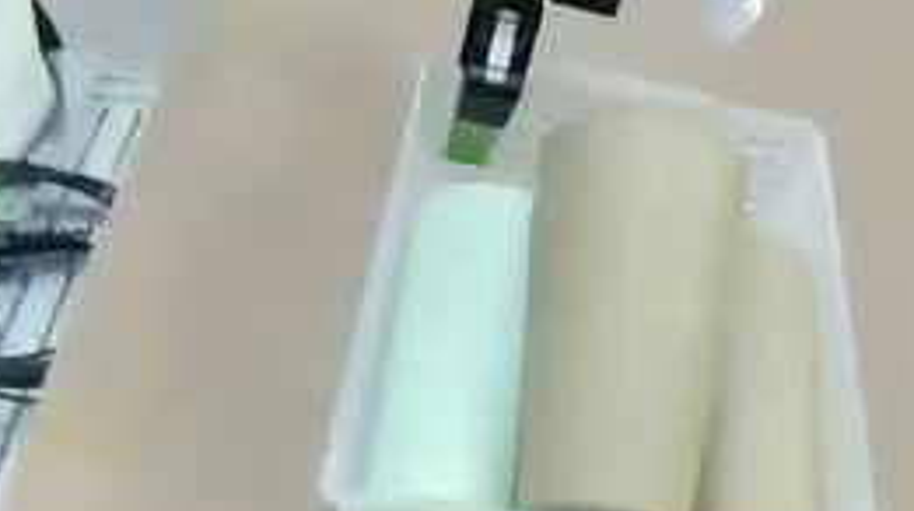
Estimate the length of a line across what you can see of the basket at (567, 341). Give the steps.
Actual span ~ 21.3 cm
Opposite edges: (362, 309), (860, 388)
Apparent span = sqrt((860 - 362)**2 + (388 - 309)**2) = 504 px
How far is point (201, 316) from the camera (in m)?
0.61
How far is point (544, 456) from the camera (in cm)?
45.4
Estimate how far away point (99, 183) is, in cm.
86.2
